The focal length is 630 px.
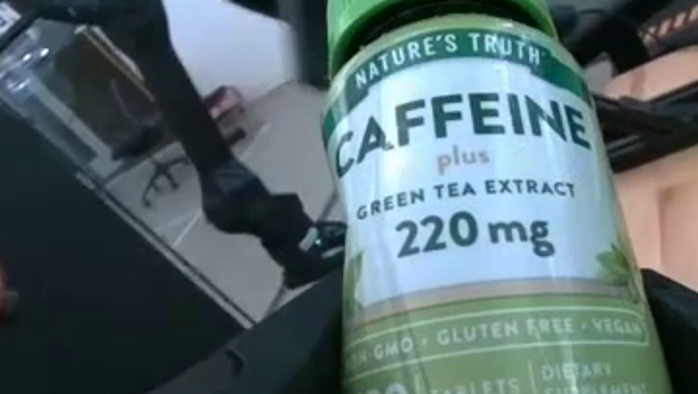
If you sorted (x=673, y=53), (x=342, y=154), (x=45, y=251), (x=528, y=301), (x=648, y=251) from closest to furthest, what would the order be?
(x=528, y=301) < (x=342, y=154) < (x=648, y=251) < (x=673, y=53) < (x=45, y=251)

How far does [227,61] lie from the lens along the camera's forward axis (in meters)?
5.54

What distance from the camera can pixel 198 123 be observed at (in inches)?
27.95

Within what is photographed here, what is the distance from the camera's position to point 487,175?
79 millimetres

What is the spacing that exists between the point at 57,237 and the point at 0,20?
1.81m

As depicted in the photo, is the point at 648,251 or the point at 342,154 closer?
the point at 342,154

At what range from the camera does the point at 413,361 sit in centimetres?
7.2

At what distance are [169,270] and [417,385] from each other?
2.51 metres

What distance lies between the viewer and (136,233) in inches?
96.40

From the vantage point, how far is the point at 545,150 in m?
0.08

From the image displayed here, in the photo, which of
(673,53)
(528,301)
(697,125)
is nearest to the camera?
(528,301)

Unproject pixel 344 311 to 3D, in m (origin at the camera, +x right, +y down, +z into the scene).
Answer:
(0.000, 0.016, 0.089)

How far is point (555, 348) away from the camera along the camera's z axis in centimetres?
6.9

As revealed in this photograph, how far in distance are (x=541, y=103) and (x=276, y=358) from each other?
0.05 metres

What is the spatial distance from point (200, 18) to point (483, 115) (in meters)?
5.61

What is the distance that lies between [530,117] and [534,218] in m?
0.02

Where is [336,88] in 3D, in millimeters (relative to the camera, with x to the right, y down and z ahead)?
(-2, -18, 103)

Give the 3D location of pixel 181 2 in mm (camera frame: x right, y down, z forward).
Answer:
(-1331, -1574, 5309)

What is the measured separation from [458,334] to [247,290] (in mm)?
2887

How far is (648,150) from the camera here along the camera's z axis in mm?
533

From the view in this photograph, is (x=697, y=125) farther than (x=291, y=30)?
Yes

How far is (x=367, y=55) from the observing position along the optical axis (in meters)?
0.10
